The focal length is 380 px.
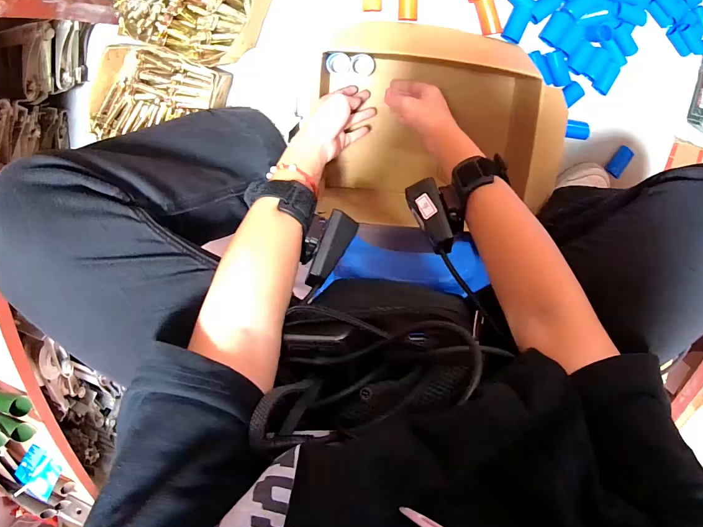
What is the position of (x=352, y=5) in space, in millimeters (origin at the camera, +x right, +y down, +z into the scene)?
(-5, -335, 418)

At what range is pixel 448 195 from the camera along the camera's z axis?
34.3 cm

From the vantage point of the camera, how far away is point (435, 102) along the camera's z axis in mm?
374

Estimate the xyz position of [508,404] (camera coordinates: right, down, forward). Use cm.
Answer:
(8.4, 7.9, 18.6)

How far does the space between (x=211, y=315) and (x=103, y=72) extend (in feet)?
1.52

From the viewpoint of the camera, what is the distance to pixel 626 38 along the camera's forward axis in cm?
36.8

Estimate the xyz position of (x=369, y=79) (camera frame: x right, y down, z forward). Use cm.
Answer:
(2.1, -25.0, 47.9)

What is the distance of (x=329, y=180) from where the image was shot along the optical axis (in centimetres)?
57.2

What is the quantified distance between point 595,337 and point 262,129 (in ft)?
1.30

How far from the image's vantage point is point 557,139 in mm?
451

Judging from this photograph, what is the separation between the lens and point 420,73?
20.56 inches

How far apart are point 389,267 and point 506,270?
185mm

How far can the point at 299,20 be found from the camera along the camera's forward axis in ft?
1.43

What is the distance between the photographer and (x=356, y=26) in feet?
1.41

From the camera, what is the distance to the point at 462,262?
1.206ft
